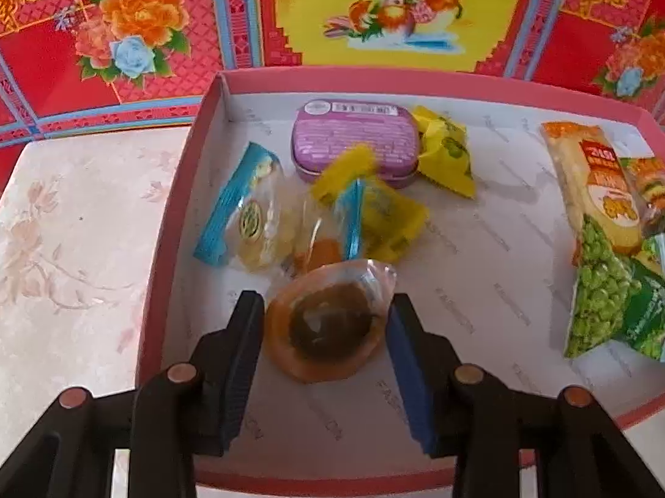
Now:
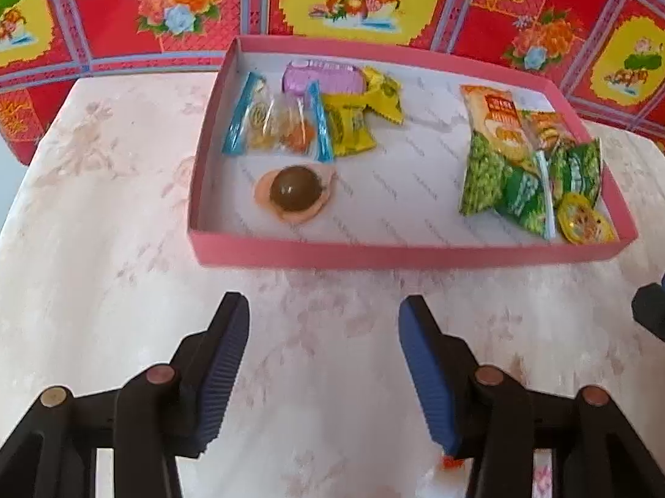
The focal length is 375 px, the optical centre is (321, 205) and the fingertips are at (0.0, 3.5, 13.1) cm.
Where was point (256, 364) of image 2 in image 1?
out of view
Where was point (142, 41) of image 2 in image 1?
[92, 90]
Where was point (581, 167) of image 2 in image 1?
out of view
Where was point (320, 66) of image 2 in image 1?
[348, 111]
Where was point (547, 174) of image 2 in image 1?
out of view
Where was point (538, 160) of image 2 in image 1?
[657, 248]
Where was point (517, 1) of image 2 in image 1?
[617, 6]
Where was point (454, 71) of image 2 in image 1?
[536, 104]
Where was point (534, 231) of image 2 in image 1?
[650, 355]
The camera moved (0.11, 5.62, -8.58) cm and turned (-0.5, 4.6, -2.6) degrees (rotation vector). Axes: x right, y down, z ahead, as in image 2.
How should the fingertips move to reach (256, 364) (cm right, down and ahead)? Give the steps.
Same point in image 1: out of view, so can't triangulate
Depth ≈ 15.6 cm
Right of the camera ≈ -3.0 cm
Down from the camera ≈ 7.2 cm
Offset = (right, down, depth) − fingertips = (-3.0, 7.2, 15.6) − (0.0, 3.5, 13.1) = (-3.0, 3.7, 2.5) cm
If I closed now, would that point be between the fingertips? no
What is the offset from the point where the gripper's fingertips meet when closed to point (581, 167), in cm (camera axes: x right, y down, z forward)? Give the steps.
Same point in image 1: out of view, so can't triangulate
Depth ≈ 21.9 cm
Right of the camera ≈ 18.4 cm
Down from the camera ≈ -2.7 cm
Offset = (right, down, depth) − fingertips = (18.4, -2.7, 21.9) − (0.0, 3.5, 13.1) = (18.4, -6.2, 8.8) cm
If I closed now, would that point be between the fingertips? no
